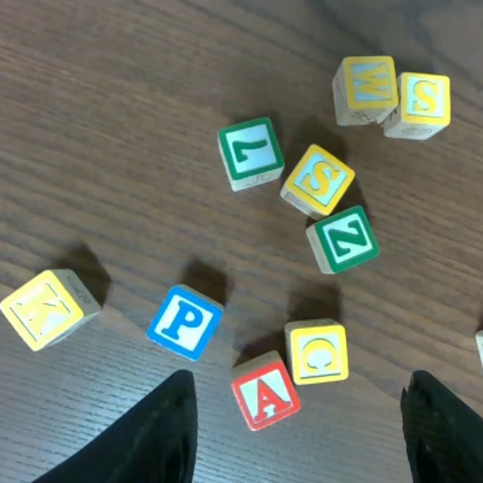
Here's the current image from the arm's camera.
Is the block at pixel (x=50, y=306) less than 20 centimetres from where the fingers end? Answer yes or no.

Yes.

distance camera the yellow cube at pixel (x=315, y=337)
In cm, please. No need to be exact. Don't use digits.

Twenty-three centimetres.

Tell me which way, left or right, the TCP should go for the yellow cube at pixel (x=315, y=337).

Right.

